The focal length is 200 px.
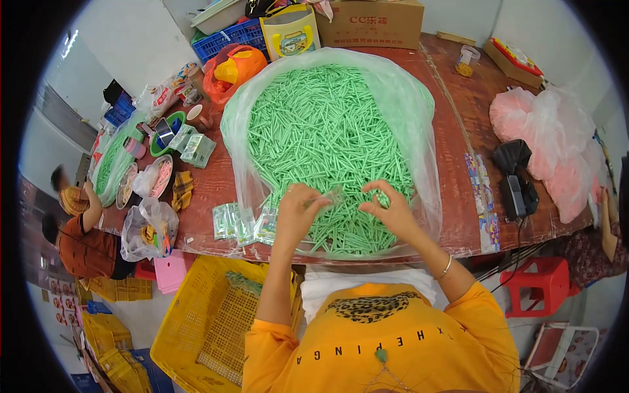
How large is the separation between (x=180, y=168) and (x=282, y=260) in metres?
0.662

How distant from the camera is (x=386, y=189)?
35.9 cm

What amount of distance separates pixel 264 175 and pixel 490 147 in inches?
29.63

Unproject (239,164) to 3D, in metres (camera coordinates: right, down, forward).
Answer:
(-0.223, -0.098, 0.460)

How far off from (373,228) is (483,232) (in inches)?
13.73

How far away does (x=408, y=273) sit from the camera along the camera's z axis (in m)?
0.566

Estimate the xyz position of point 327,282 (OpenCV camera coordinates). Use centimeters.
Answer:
(-0.5, 23.7, 58.3)

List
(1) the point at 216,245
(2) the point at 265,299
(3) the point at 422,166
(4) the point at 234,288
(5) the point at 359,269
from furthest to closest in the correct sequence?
(4) the point at 234,288
(5) the point at 359,269
(1) the point at 216,245
(3) the point at 422,166
(2) the point at 265,299

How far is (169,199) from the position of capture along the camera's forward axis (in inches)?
24.06

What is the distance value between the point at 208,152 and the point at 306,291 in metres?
0.602

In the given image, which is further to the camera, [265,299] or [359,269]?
[359,269]

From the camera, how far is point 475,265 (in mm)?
1126

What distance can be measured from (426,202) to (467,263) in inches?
42.34

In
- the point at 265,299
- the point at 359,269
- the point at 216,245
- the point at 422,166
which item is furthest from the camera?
the point at 359,269

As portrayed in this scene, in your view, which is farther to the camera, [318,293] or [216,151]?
[216,151]

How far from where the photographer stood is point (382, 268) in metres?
0.563

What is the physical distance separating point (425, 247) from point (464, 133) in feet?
1.615

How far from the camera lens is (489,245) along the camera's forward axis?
45.1 centimetres

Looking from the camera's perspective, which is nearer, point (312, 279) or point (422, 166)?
point (422, 166)

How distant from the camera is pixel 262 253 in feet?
1.639

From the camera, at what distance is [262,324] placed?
33.1 centimetres

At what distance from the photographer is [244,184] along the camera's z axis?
476 millimetres

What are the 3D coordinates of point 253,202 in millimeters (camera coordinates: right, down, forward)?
(-206, -5, 519)
